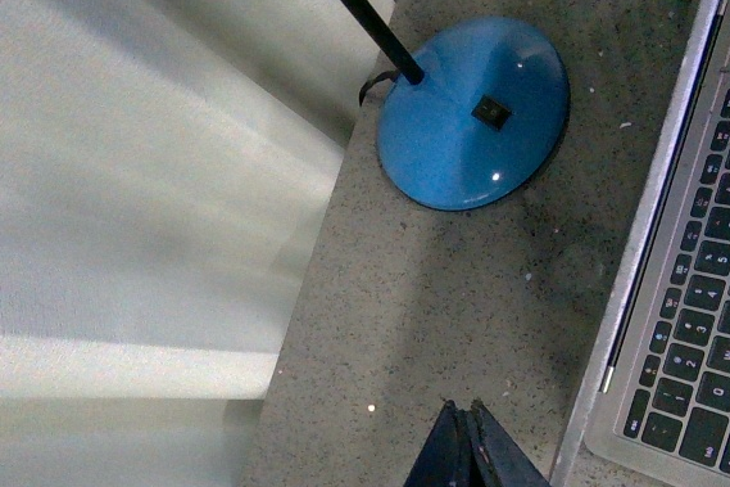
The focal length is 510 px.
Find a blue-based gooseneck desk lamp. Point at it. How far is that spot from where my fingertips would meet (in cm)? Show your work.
Where the fingertips would meet: pixel (455, 418), depth ≈ 10.2 cm
Blue-based gooseneck desk lamp: pixel (475, 111), depth ≈ 31.7 cm
Ahead = object depth - fingertip depth = 31.7 - 10.2 = 21.5 cm
Right of the fingertips ≈ 3.2 cm
Down from the fingertips ≈ -14.5 cm
Straight-line distance = √(ahead² + right² + down²) = √(21.5² + 3.2² + (-14.5)²) = 26.1 cm
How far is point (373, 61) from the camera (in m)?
0.418
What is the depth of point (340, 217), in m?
0.399
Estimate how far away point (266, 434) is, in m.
0.399
